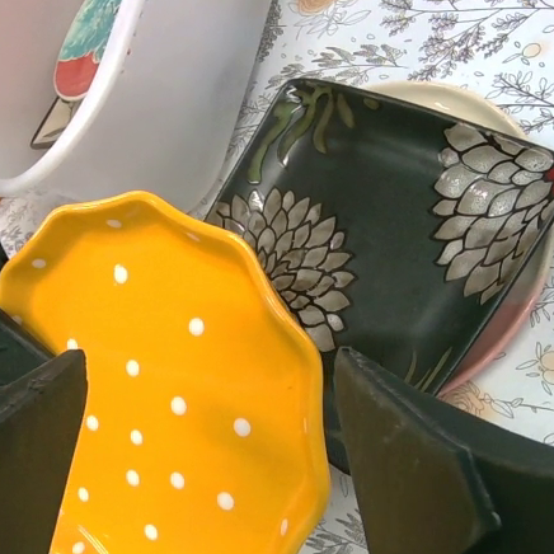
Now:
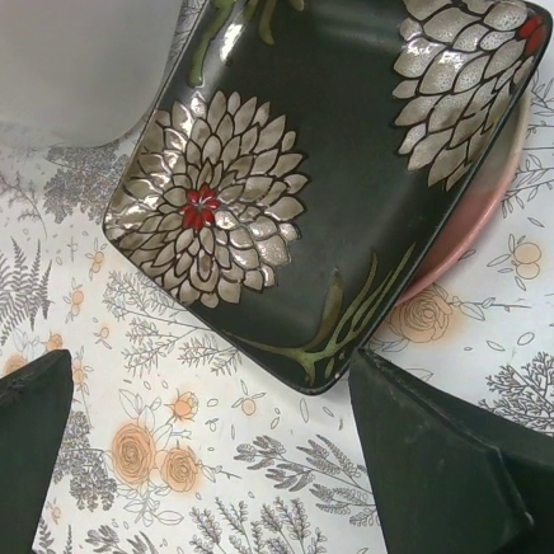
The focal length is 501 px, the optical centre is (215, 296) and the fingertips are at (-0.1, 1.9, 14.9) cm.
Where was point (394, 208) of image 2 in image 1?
[433, 312]
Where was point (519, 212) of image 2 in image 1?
[545, 323]
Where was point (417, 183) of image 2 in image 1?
[454, 293]
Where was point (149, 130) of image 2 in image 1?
[210, 218]
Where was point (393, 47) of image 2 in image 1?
[434, 170]
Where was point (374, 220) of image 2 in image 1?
[415, 322]
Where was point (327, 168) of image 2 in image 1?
[372, 269]
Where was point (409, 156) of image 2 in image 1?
[447, 267]
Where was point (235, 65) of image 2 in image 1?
[291, 168]
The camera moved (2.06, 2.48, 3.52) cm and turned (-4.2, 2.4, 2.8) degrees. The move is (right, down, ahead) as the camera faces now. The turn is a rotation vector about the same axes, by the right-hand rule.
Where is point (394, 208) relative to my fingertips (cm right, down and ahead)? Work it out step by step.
Match in image 1: (433, 312)
Lens distortion: small
With the camera's turn undone = (433, 312) rotated by (4.2, -2.4, -2.8) degrees = (408, 265)
Shift in y = 265 − 208 = 57 px
Pixels from centre = 265 − 296 = -31 px
Depth = (focal length × move down − pixels from centre × move ahead) ÷ shift = (501 × 2.48 − (-31) × 3.52) ÷ 57 = (1242.48 − (-109.12)) ÷ 57 = 1351.6 ÷ 57 = 23.7 cm
Right of the camera = (x − centre x) × depth ÷ focal length = (394 − 215) × 23.7 ÷ 501 = 8.5 cm
Down from the camera = (y − centre y) × depth ÷ focal length = (208 − 296) × 23.7 ÷ 501 = -4.2 cm
Offset = (right, down, depth) − fingertips = (8.5, -4.2, 23.7) − (-0.1, 1.9, 14.9) = (8.6, -6.1, 8.8) cm
Between the fingers? no
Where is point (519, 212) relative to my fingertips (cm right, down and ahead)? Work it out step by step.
Match in image 1: (545, 323)
Lens distortion: small
With the camera's turn undone = (545, 323) rotated by (4.2, -2.4, -2.8) degrees = (516, 271)
Shift in y = 271 − 212 = 59 px
Pixels from centre = 271 − 296 = -25 px
Depth = (focal length × move down − pixels from centre × move ahead) ÷ shift = (501 × 2.48 − (-25) × 3.52) ÷ 59 = (1242.48 − (-88)) ÷ 59 = 1330.48 ÷ 59 = 22.6 cm
Right of the camera ≈ 13.9 cm
Down from the camera ≈ -3.8 cm
Offset = (right, down, depth) − fingertips = (13.9, -3.8, 22.6) − (-0.1, 1.9, 14.9) = (14.0, -5.7, 7.7) cm
Between the fingers? no
